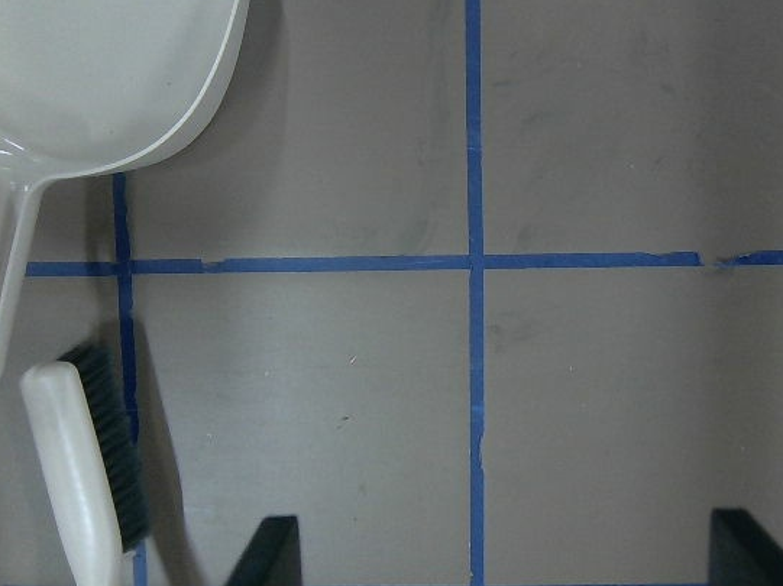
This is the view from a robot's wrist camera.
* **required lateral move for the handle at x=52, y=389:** Left
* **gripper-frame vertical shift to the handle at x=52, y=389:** 0.032 metres down
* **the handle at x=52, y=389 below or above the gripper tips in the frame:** Above
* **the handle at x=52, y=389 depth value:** 0.413 metres
